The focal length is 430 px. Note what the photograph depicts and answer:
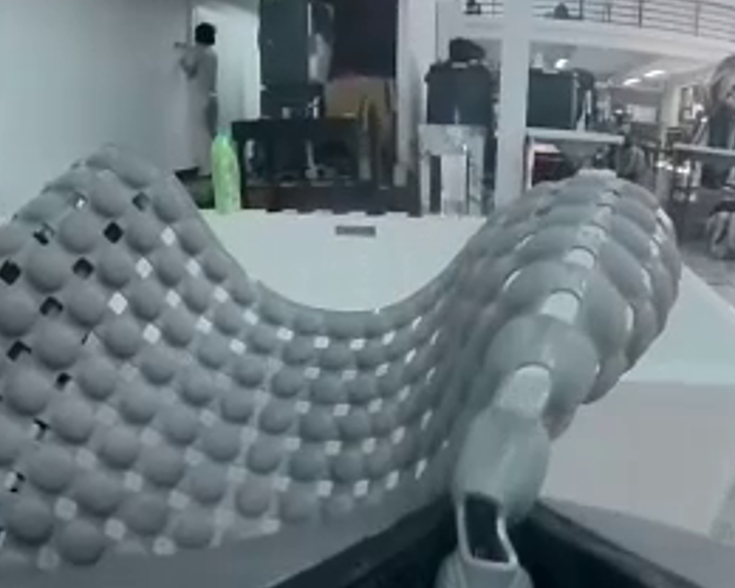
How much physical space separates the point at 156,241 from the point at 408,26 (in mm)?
3549

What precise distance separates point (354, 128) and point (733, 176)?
3.15 metres

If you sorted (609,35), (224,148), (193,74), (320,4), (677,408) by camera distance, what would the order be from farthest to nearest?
(609,35) → (193,74) → (320,4) → (224,148) → (677,408)

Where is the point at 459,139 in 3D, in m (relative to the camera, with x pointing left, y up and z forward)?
(-0.574, 1.029, 2.697)

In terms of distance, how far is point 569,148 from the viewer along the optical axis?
9.072 feet

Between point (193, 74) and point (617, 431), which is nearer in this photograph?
point (617, 431)

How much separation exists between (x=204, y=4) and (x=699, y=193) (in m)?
5.47

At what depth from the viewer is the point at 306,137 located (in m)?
3.03

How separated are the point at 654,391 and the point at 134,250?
455 millimetres

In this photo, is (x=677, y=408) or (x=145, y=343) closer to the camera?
(x=145, y=343)

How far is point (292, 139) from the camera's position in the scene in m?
3.38

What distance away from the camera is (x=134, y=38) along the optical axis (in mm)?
3702

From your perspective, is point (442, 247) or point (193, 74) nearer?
point (442, 247)

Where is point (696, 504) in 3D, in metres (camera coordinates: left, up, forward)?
(-0.409, -0.286, 0.411)

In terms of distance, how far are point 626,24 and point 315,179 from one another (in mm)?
6907

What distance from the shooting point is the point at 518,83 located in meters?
2.81

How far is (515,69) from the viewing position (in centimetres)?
278.7

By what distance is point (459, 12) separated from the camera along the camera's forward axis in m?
4.01

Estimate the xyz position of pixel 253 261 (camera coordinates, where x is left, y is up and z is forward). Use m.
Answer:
(0.246, 0.068, 0.942)

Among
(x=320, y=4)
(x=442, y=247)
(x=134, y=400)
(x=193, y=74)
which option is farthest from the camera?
(x=193, y=74)

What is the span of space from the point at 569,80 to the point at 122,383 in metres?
3.59

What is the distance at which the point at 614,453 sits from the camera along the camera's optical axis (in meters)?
0.41

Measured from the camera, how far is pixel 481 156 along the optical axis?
273.0 cm
